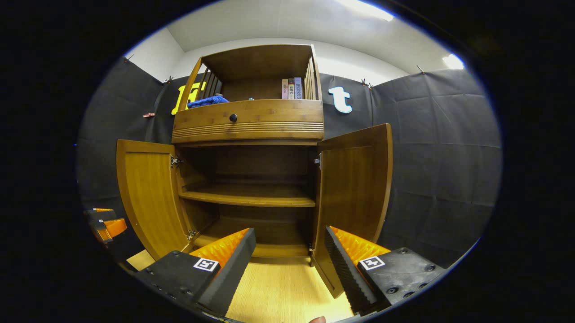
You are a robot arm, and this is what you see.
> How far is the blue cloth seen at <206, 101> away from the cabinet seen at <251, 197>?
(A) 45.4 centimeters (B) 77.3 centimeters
(A)
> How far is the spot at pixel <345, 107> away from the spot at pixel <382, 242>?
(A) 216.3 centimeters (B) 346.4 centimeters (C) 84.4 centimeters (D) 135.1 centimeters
(D)
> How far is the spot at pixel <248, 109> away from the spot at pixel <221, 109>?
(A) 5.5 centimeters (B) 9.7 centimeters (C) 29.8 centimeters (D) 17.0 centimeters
(B)
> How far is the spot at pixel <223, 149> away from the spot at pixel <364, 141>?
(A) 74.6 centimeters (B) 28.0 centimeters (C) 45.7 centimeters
(A)
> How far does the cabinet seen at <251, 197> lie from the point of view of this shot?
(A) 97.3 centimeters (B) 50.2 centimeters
(B)
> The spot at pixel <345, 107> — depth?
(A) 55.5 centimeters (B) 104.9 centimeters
(B)
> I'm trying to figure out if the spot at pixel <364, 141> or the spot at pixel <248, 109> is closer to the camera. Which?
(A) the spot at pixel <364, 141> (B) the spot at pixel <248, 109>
(A)
